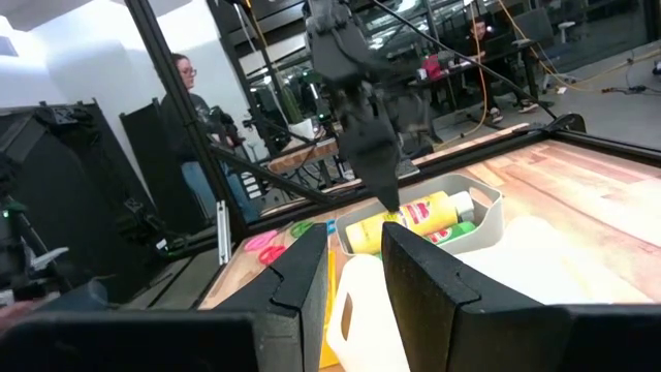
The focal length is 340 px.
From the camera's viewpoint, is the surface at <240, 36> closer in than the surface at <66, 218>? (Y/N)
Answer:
N
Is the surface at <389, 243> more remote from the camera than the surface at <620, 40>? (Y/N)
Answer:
N
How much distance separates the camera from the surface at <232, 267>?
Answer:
0.67 m or so.
